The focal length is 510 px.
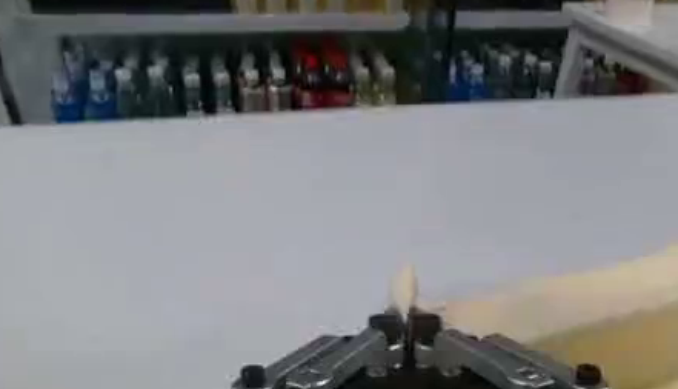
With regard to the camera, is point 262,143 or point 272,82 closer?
point 262,143

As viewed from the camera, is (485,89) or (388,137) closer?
(388,137)

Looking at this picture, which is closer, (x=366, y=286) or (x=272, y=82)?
(x=366, y=286)

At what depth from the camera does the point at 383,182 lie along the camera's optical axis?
0.449 meters

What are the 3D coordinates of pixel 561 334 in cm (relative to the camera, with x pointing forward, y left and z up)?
(29.4, -13.4, -8.4)

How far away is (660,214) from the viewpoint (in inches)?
16.33

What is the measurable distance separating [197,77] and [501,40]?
0.908 metres

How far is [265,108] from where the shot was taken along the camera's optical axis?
4.425 ft

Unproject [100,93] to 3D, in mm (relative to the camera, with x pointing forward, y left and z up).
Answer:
(1247, 565, 241)

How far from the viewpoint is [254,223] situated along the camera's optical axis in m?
0.393

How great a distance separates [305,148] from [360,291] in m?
0.205

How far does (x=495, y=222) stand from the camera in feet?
1.318

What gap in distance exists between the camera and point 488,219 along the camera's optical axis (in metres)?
0.404

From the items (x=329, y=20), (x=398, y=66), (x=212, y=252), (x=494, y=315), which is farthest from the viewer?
(x=398, y=66)

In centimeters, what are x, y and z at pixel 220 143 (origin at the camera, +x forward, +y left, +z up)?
(50.5, 11.5, 4.9)

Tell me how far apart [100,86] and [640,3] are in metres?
1.256

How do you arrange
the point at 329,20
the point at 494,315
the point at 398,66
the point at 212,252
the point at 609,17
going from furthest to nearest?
the point at 398,66
the point at 329,20
the point at 609,17
the point at 212,252
the point at 494,315

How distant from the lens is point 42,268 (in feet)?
1.132

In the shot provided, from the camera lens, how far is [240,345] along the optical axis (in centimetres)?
29.2

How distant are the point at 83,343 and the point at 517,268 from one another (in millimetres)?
277

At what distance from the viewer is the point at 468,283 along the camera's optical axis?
338mm

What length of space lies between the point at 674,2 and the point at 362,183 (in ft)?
4.854

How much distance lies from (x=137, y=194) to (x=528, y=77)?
1.291 metres
